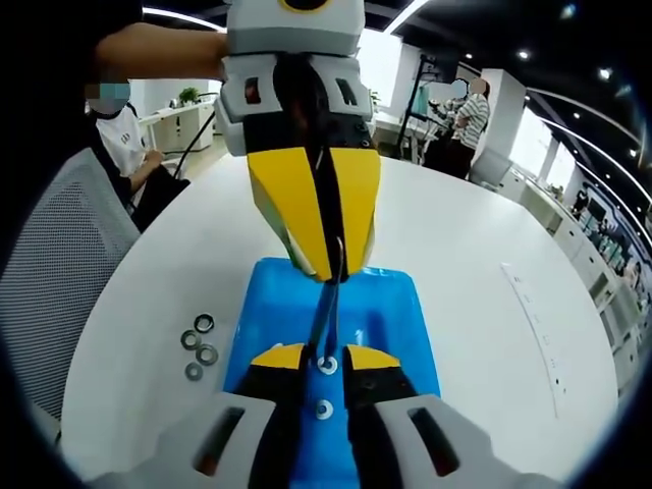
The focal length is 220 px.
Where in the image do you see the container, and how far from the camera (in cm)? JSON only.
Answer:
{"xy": [408, 305], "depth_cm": 15.2}

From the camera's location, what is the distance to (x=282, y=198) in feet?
0.213

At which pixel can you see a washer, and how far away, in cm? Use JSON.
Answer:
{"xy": [329, 366], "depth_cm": 14.8}

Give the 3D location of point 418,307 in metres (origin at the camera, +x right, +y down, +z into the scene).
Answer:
(0.066, 0.042, 0.143)

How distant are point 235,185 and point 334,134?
1.044ft

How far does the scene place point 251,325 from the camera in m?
0.127

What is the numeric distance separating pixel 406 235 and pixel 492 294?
0.521ft

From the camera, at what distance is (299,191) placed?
0.067m

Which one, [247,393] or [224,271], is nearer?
[247,393]

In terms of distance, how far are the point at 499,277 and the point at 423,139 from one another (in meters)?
1.975

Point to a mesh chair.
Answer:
(61, 266)

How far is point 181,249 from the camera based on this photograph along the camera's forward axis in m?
0.215

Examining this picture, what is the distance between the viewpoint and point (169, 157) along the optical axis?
2.430 m

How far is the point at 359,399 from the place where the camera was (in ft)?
0.198

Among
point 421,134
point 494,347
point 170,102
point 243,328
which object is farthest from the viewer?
point 170,102

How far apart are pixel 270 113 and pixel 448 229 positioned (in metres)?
0.361

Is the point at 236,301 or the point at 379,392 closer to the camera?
the point at 379,392

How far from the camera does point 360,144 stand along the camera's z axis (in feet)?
0.256

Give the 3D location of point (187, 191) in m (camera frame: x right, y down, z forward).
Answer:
(-0.247, -0.102, 0.313)

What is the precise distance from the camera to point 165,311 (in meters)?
0.154
